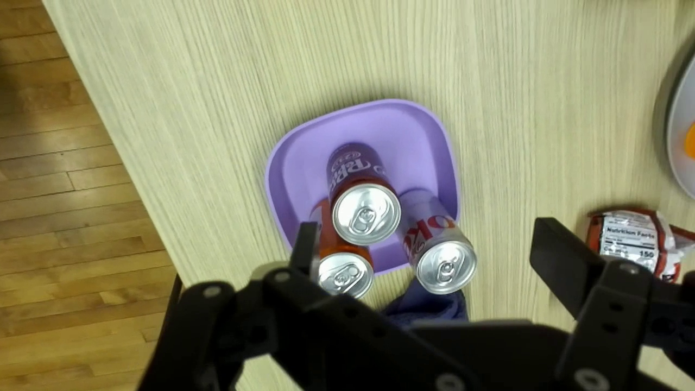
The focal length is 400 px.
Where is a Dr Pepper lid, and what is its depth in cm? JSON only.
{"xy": [365, 204], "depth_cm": 30.6}
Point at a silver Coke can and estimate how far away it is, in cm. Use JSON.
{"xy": [437, 247], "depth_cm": 33.5}
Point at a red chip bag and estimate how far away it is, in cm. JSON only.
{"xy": [631, 234], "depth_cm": 43.5}
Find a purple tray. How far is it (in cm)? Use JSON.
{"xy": [389, 124], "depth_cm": 39.0}
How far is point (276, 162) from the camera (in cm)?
39.0
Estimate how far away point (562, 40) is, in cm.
37.3
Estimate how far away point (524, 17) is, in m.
0.361
